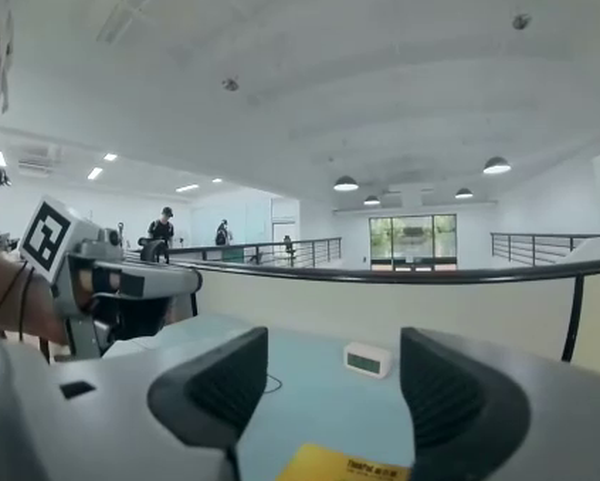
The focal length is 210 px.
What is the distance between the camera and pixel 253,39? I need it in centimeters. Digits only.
206
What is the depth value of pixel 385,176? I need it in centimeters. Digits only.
631
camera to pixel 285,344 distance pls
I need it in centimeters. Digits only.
80
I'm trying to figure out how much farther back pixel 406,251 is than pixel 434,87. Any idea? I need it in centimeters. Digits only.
388
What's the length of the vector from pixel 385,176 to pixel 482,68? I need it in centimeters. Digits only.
444
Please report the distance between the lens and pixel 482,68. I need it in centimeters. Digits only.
190
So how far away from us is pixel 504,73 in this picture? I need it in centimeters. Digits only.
180
